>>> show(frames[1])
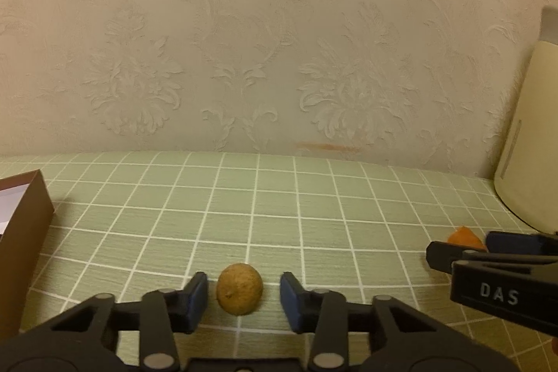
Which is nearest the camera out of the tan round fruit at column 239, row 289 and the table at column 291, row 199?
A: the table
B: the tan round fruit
B
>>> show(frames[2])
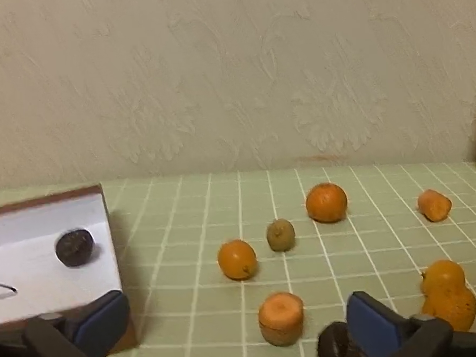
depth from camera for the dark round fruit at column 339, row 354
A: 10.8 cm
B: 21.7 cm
B
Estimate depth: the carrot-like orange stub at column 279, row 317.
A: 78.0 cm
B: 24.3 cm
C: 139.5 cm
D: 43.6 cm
B
